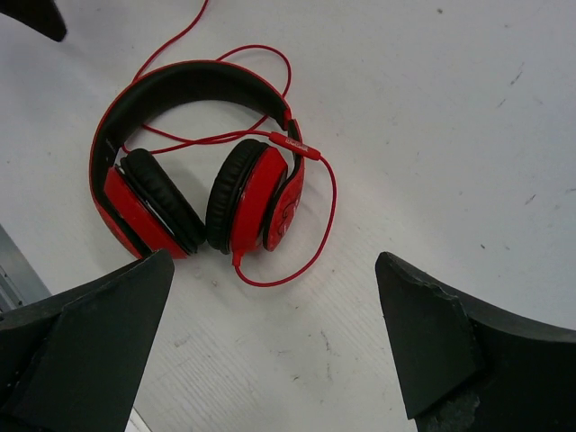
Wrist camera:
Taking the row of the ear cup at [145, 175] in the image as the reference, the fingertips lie below it.
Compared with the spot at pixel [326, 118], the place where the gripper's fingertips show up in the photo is lower.
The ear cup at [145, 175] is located 13 centimetres from the end effector's fingertips.
